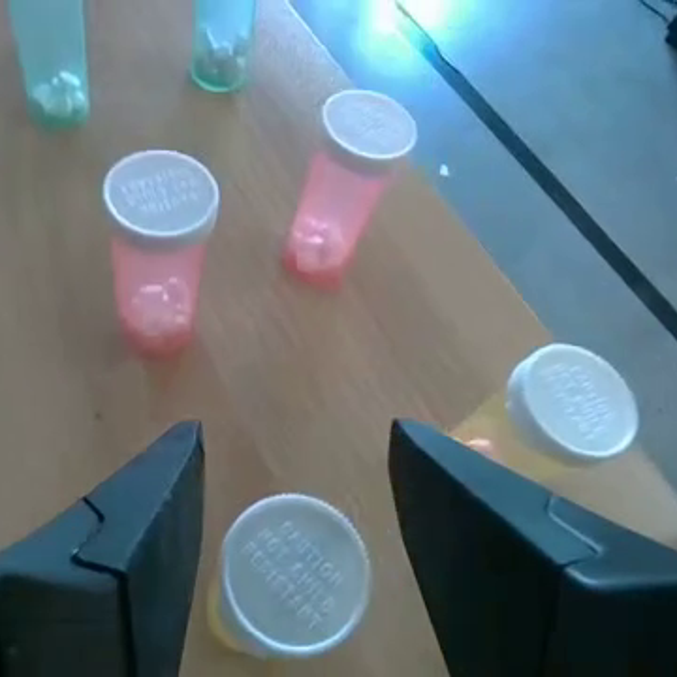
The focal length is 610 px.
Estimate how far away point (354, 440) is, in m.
0.190
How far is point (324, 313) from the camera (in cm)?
21.0
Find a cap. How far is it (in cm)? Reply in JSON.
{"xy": [572, 410], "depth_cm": 12.9}
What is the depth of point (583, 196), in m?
1.717
